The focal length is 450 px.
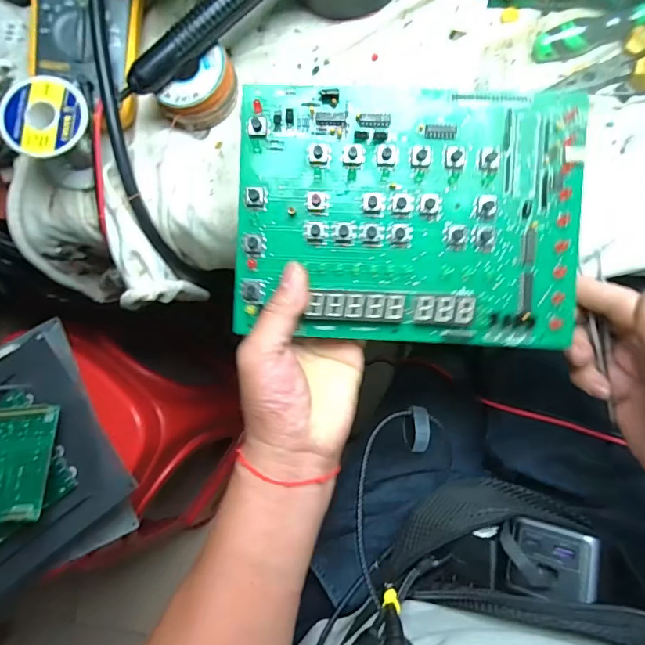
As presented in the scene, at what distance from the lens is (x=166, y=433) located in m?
0.635

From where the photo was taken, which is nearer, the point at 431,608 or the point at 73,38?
the point at 431,608

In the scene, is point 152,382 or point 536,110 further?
point 152,382

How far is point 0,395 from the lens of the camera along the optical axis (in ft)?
1.780

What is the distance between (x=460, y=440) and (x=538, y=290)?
0.221 metres

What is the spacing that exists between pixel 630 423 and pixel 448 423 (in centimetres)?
19.2

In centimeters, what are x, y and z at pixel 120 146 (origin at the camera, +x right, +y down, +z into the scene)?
(-16.7, -14.5, 37.1)

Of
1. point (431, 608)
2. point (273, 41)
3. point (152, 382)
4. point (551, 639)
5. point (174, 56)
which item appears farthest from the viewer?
point (152, 382)

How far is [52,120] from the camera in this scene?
0.347 m

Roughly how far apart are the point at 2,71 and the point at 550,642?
60.7cm

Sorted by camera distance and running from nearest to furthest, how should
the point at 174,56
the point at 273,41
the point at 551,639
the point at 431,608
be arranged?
the point at 551,639 < the point at 431,608 < the point at 174,56 < the point at 273,41

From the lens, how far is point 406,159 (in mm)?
287

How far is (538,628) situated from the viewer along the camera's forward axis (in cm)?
27.0

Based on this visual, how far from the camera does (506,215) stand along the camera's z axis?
28.7cm

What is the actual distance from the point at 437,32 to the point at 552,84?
10.2 cm

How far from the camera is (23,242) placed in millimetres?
434

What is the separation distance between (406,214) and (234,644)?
27.8cm

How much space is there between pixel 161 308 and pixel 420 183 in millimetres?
672

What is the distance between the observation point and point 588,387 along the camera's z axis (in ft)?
1.004

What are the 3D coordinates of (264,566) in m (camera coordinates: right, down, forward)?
(-0.035, 0.147, 0.272)

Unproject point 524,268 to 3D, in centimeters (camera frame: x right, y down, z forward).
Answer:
(12.8, -3.5, 28.7)

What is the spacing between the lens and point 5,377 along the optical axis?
1.793 ft
